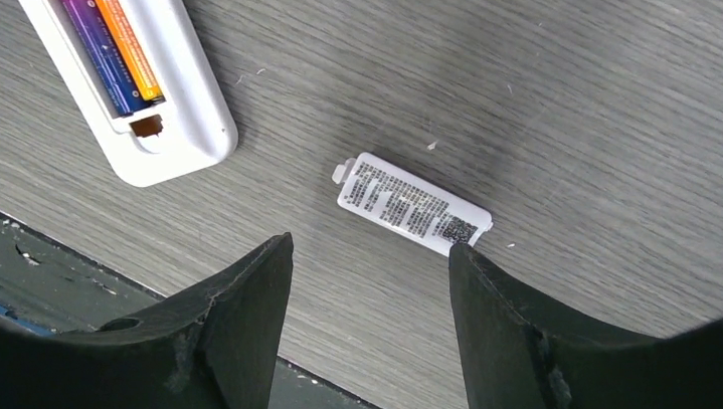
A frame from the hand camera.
Compute the depth of the loose white labelled battery cover located at x=412, y=205 in camera coordinates.
[A] 0.165 m
[B] 0.334 m

[A]

Find the depth of pixel x=646, y=274.
[A] 0.158 m
[B] 0.227 m
[C] 0.109 m

[A]

What depth would a depth sensor at the camera report for pixel x=164, y=395?
[A] 0.040 m
[B] 0.062 m

[B]

Which is the closer of the two, pixel x=336, y=352 or pixel x=252, y=46?
[A] pixel x=336, y=352
[B] pixel x=252, y=46

[B]

Which one is farther, camera-wise: pixel x=706, y=84 or pixel x=95, y=247?
[A] pixel x=706, y=84
[B] pixel x=95, y=247

[B]

distance from camera to pixel x=634, y=125?
[A] 0.077 m
[B] 0.141 m

[B]

Give an estimate of the distance between the loose white labelled battery cover located at x=412, y=205 and pixel x=634, y=125.
[A] 0.045 m
[B] 0.080 m

[B]

